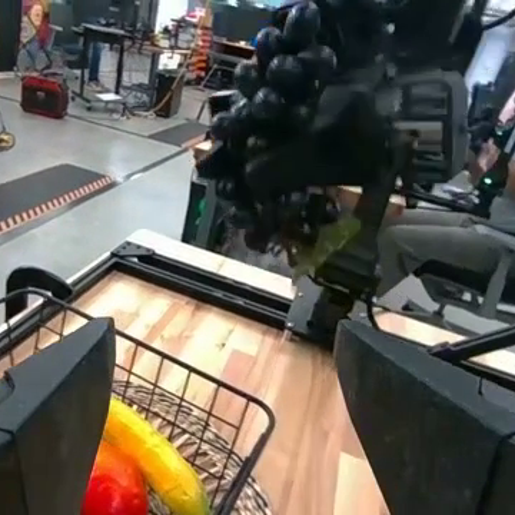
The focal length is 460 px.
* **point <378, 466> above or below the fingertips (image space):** below
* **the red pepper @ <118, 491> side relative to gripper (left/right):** left
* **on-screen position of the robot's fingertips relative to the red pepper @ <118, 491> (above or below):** above
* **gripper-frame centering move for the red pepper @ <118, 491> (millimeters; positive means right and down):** (-70, 246)
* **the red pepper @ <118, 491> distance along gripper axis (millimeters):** 188
